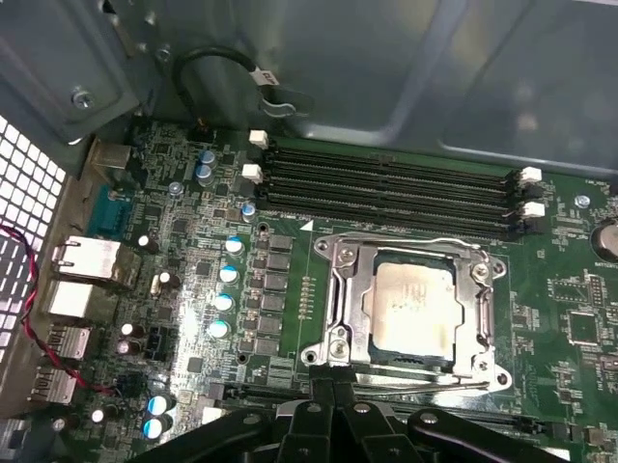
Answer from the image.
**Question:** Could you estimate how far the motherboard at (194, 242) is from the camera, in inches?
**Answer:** 7.9 inches

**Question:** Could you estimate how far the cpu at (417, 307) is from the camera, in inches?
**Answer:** 7.4 inches

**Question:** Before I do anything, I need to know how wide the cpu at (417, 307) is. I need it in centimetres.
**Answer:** 4.9 centimetres

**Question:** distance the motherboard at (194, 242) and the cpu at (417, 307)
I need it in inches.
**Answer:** 4.7 inches

